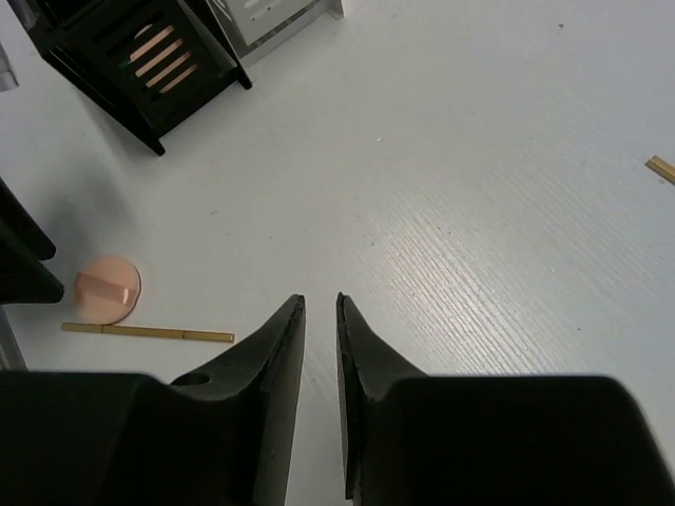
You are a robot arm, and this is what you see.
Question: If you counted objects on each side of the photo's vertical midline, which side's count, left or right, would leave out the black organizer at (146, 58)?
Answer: right

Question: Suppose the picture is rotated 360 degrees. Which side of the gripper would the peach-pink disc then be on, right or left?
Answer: left

